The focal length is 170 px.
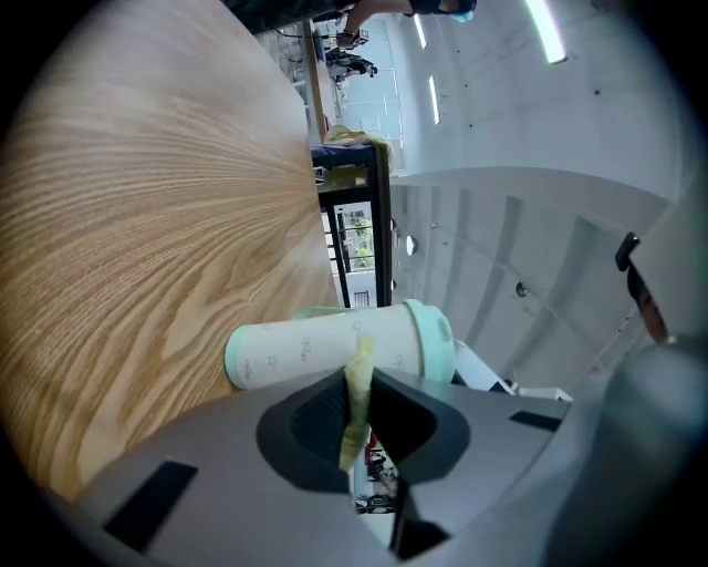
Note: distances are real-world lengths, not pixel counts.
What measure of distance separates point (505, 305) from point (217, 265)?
13.069 ft

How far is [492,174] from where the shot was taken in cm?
111.9

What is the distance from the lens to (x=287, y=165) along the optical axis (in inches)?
10.80

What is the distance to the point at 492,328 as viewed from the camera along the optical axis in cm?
294.0

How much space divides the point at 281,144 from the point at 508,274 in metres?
3.79

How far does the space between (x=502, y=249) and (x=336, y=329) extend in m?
3.85

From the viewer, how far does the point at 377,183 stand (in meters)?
0.58

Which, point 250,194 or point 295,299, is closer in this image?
point 250,194

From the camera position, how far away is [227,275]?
13.6 centimetres

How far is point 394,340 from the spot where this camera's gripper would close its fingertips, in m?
0.03

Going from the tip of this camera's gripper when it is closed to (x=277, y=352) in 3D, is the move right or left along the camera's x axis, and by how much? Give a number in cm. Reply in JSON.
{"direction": "left", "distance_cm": 6.7}

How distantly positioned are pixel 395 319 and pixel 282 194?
27.7 cm

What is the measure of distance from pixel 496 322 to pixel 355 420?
4.13 m

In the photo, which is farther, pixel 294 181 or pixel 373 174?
pixel 373 174

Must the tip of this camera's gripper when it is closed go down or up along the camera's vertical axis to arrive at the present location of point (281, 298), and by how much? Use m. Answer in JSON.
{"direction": "up", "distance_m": 0.032}

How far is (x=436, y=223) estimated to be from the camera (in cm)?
473.0

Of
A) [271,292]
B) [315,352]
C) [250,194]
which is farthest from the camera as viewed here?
[271,292]

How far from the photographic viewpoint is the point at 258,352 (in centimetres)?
11.9

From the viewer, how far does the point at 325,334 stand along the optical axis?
12.3 centimetres

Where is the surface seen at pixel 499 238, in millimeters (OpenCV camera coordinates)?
(2845, -896, 2599)

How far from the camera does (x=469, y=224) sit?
339.5 cm

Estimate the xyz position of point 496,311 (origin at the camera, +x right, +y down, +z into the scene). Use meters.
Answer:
(2.976, 0.570, 2.855)

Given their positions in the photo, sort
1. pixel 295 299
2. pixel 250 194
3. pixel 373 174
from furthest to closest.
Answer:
pixel 373 174 → pixel 295 299 → pixel 250 194

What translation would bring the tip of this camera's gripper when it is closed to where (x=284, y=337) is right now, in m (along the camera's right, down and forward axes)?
(-0.063, -0.011, 0.015)

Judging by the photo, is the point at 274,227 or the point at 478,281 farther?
the point at 478,281

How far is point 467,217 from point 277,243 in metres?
4.55

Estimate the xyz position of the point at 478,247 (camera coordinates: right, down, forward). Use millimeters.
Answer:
(2820, -838, 3229)
